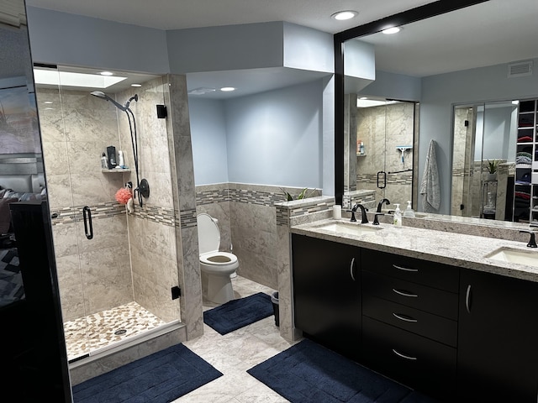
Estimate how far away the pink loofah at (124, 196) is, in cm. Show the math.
Edges: (130, 189), (118, 203)
Physical size ≈ 16.9 cm
Size in the image = √((130 − 118)² + (203 − 189)²) = 18 px
Focal length ≈ 370 px
Depth = focal length × physical size ÷ size in the image = 370 × 16.9 ÷ 18 = 347.4 cm
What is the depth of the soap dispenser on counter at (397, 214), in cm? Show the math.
Edges: (397, 203), (397, 227)
Physical size ≈ 17.8 cm
Size in the image = 227 − 203 = 24 px
Depth = focal length × physical size ÷ size in the image = 370 × 17.8 ÷ 24 = 274.4 cm
